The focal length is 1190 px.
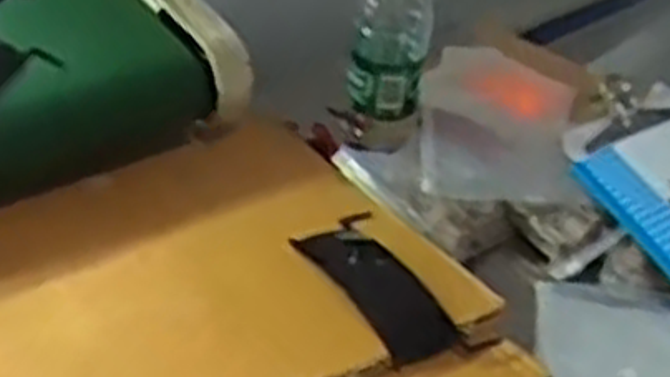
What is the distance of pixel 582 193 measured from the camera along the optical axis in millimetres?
963

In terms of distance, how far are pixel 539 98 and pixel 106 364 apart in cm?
53.2

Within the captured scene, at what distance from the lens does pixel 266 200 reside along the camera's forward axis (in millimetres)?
961

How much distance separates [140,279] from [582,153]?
0.386 meters

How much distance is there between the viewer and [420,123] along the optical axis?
3.406 ft

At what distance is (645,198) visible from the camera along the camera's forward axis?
948mm

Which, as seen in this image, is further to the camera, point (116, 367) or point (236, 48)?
point (236, 48)

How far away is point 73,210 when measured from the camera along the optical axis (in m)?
0.943

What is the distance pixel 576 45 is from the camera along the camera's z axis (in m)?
2.530

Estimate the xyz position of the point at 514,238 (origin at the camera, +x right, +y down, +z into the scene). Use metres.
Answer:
(0.145, 0.040, 0.960)

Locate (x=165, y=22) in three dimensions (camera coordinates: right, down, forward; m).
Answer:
(-0.142, -0.138, 0.990)

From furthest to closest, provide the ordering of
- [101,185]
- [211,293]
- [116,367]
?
[101,185] > [211,293] > [116,367]

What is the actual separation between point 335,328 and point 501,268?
0.562ft

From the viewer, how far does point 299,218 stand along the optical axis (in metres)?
0.942

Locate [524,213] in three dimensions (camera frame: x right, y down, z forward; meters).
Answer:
(0.155, 0.020, 0.968)

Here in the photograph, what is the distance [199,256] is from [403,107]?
23.6 cm

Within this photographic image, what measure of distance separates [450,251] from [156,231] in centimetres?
23.4

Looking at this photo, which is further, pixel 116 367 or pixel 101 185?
pixel 101 185

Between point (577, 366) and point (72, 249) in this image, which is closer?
point (577, 366)

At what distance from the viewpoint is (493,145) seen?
101.2cm

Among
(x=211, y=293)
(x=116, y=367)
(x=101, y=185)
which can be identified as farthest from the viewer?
(x=101, y=185)

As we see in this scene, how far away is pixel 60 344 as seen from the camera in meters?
0.758

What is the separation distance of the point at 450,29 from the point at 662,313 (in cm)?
46.9
